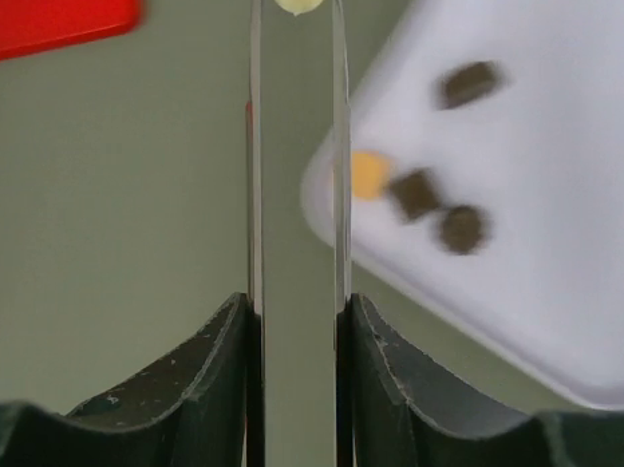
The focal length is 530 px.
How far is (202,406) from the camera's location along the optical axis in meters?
0.075

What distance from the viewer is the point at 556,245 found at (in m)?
0.290

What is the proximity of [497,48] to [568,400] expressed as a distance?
20.3cm

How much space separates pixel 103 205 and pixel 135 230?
0.030 m

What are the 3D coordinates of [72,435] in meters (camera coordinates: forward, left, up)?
(0.037, 0.017, -0.014)

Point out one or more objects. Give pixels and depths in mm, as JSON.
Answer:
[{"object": "grey table", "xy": [87, 175], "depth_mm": 357}, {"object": "tray", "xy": [584, 82], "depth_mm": 291}]

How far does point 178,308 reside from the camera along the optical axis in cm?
33.7

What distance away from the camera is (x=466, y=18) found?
1.007 feet

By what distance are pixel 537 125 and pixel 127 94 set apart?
0.261 metres

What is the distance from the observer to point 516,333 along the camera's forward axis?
291 mm

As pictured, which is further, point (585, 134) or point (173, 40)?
point (173, 40)

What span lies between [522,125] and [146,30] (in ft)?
0.823

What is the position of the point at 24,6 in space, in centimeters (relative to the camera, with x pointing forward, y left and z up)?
(37.3, 20.6, 16.3)

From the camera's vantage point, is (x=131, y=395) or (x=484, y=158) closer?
(x=131, y=395)

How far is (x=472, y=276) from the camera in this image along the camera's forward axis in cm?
29.9

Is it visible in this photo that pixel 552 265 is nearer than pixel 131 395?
No

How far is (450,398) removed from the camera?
79mm

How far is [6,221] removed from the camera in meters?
0.368
